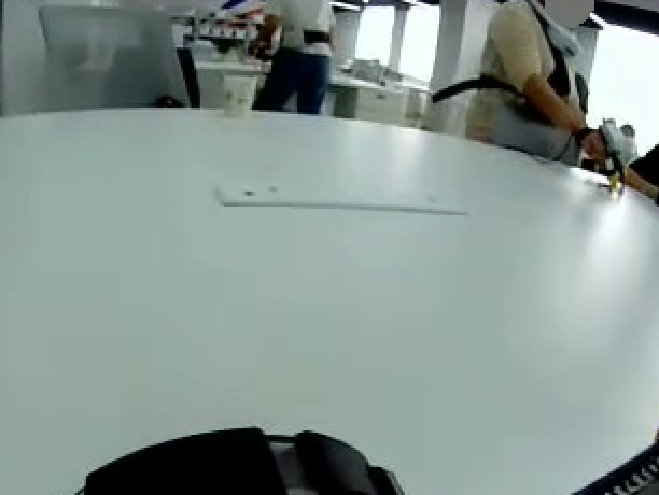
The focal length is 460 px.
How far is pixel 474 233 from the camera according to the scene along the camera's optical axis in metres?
0.489

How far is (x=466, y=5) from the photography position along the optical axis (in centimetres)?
505.9

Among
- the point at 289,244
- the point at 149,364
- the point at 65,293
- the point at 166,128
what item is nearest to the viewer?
the point at 149,364

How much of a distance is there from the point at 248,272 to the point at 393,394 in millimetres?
148

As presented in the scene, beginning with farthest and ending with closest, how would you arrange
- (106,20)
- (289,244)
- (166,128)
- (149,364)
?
(106,20)
(166,128)
(289,244)
(149,364)

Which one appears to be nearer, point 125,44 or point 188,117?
point 188,117

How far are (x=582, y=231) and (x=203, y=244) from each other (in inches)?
21.35

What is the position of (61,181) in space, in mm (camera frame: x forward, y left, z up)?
(462, 309, 86)

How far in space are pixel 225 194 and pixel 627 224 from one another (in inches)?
28.95

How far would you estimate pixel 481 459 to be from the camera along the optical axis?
20.0cm

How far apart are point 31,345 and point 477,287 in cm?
33.4

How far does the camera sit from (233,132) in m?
0.779

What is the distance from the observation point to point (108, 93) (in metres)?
1.163

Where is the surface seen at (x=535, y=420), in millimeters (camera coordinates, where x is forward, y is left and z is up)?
(230, -123, -94)

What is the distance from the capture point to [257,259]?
0.351 metres

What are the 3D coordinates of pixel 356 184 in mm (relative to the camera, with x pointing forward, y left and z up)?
(581, -36, 82)

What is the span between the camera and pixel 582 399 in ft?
0.831

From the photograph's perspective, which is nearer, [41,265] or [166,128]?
[41,265]

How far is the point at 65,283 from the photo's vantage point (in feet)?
0.912

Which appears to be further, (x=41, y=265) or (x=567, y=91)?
(x=567, y=91)

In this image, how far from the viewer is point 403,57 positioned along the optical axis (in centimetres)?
607.0

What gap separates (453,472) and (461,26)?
6043mm

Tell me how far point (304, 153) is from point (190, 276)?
16.44 inches
